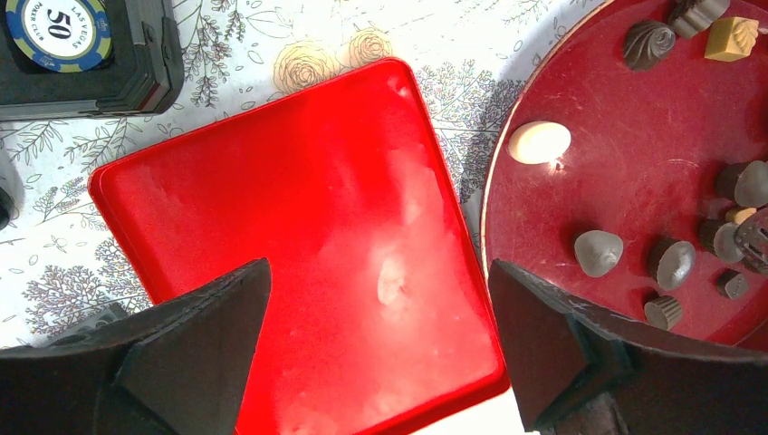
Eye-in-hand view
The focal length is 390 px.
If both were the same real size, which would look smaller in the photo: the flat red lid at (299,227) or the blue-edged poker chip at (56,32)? the flat red lid
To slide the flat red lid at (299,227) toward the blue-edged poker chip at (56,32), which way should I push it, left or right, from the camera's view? left
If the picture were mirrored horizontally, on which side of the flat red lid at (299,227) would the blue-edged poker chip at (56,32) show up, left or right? right
